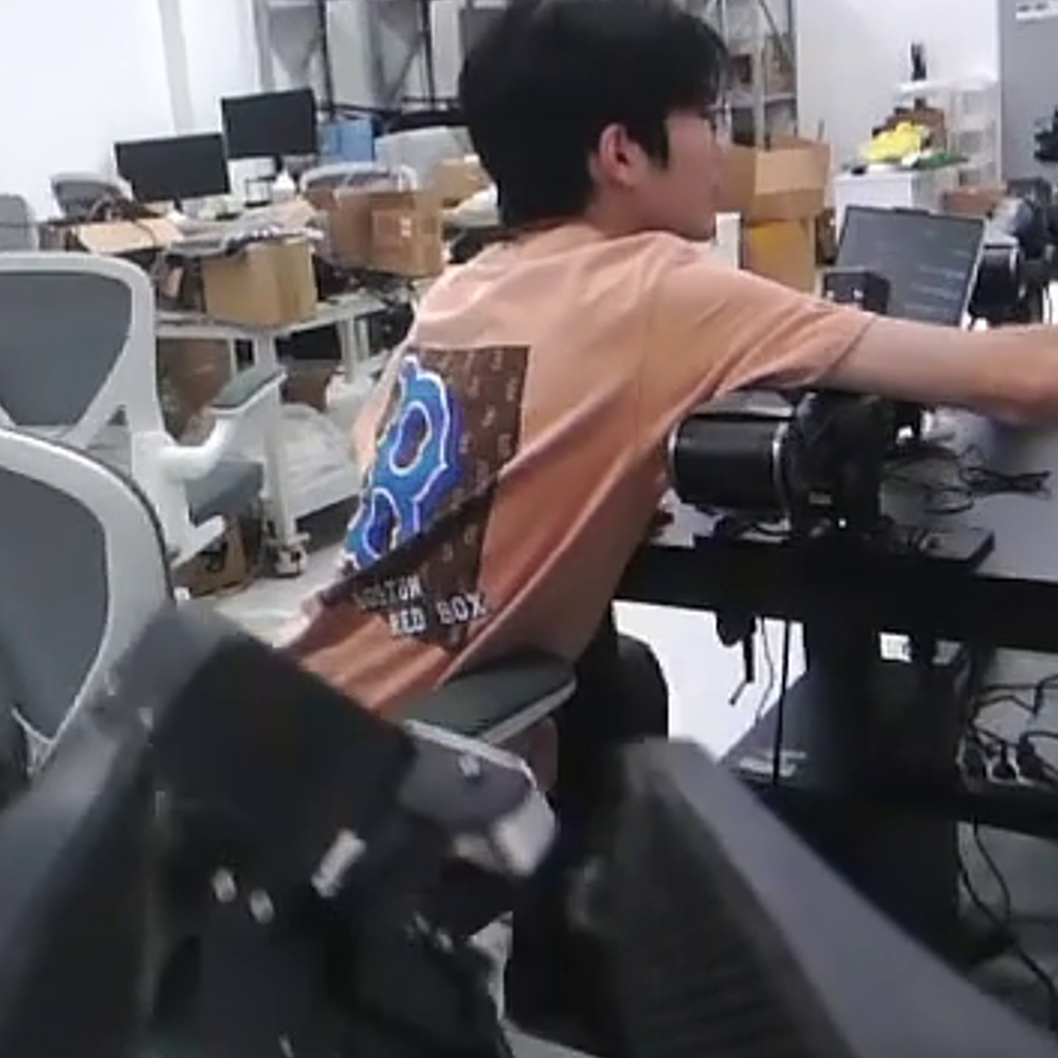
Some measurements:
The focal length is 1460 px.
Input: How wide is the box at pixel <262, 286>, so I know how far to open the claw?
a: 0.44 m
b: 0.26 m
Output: b: 0.26 m
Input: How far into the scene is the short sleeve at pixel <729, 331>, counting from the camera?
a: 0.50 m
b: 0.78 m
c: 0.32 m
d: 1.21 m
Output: d: 1.21 m
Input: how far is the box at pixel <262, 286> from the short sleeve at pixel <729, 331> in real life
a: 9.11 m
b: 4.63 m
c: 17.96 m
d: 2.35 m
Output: d: 2.35 m
